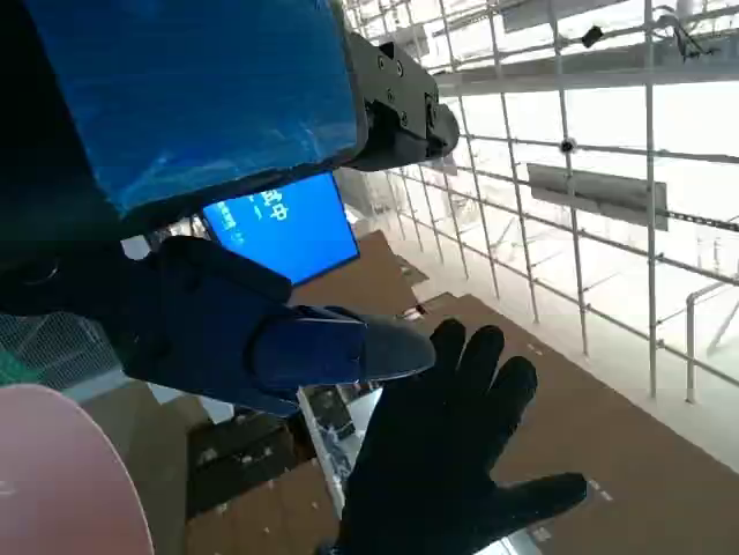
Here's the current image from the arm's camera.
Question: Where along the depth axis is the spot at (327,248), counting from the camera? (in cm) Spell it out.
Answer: one hundred twenty-eight centimetres

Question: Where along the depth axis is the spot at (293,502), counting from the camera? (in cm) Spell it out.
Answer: two hundred sixty-three centimetres

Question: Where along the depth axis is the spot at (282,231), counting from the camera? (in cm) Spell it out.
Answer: one hundred twenty-one centimetres

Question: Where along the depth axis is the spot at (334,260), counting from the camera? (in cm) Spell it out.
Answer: one hundred thirty centimetres

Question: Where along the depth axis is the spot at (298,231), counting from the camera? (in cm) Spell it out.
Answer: one hundred twenty-three centimetres

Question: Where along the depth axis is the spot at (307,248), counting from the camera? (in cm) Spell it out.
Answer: one hundred twenty-five centimetres

